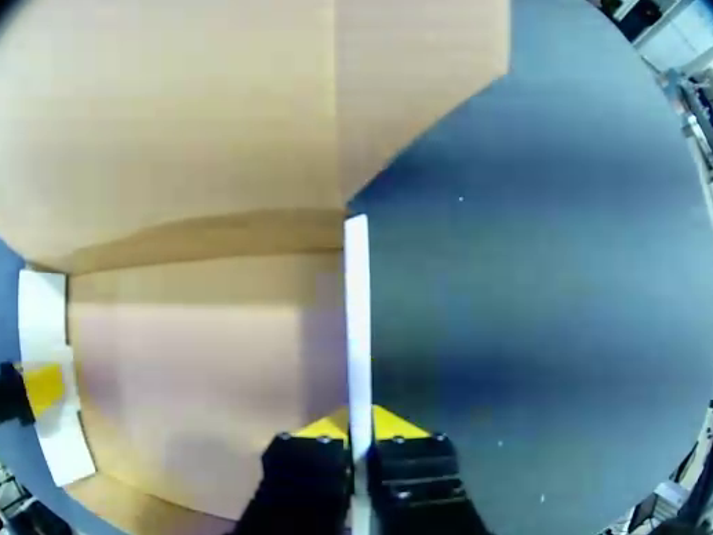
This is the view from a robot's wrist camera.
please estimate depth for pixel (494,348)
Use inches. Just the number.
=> 4.6
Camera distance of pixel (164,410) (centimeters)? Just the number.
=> 10.7
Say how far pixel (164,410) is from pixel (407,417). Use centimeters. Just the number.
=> 11.8
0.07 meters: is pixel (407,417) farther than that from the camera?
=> yep
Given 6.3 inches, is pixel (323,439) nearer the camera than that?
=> yep
